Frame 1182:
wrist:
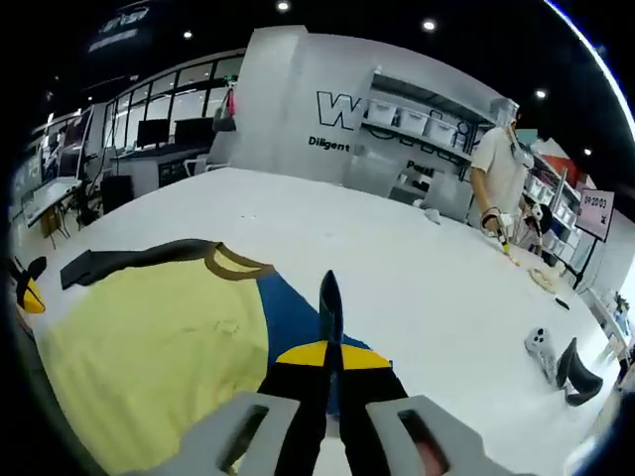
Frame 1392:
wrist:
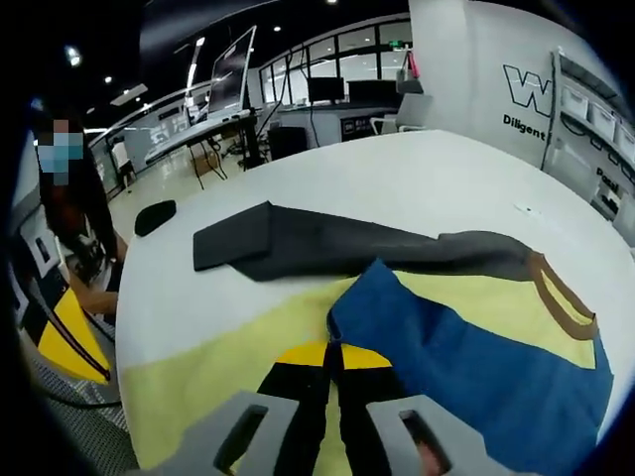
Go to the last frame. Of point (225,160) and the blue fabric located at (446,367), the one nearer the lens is the blue fabric located at (446,367).
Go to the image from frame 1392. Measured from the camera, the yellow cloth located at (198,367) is 0.4 ft away.
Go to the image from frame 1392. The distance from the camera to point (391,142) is 1.7 ft.
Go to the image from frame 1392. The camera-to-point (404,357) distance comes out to 0.4 ft.
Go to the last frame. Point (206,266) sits 0.6 ft from the camera.
